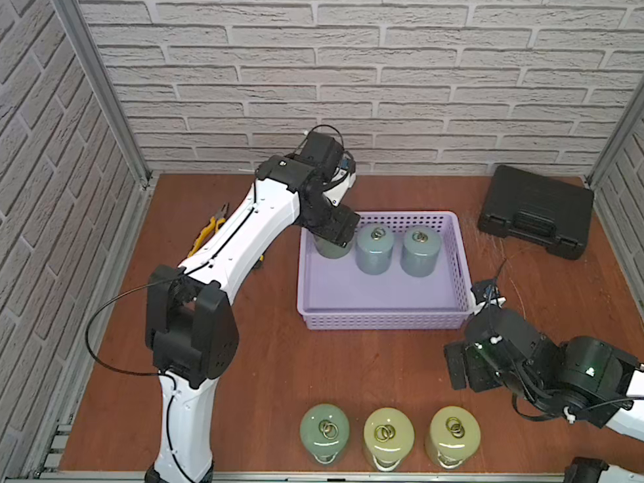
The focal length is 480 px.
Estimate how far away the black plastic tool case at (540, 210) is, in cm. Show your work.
Edges: (489, 193), (590, 227)
Actual size ≈ 24.2 cm
Size in pixels = √((590 - 489)² + (227 - 193)²) = 107 px
Depth = focal length × actual size / size in pixels = 480 × 24.2 / 107 = 108.6 cm
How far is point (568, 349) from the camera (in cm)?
53.4
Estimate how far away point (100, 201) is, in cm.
107.4
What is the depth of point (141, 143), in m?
1.189
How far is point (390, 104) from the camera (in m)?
1.103
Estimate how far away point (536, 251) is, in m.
1.081
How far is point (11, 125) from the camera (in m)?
0.774
